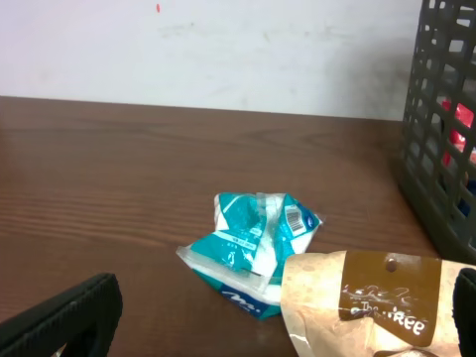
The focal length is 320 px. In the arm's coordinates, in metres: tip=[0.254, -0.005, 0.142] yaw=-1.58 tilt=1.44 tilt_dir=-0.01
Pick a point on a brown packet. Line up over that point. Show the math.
Brown packet: at (366, 302)
Where the gripper would land: below the image
Offset right in the image ≈ 0.073 m
Offset up in the image ≈ 0.080 m
Image right, in the arm's axes = (cos(yaw), sin(yaw)) = (cos(-1.58), sin(-1.58)) = (-0.009, -1.000)
Image up, in the arm's axes = (-sin(yaw), cos(yaw)) = (1.000, -0.009)
Move = offset right × image right + offset up × image up = 0.073 × (-0.009, -1.000) + 0.080 × (1.000, -0.009) = (0.079, -0.074) m
Target = tip + move = (0.254, -0.005) + (0.079, -0.074) = (0.333, -0.079) m
Length of the move = √(0.079² + (-0.074)²) = 0.108 m
Already lined up (within 0.02 m)? 0.108 ≥ 0.02, so no
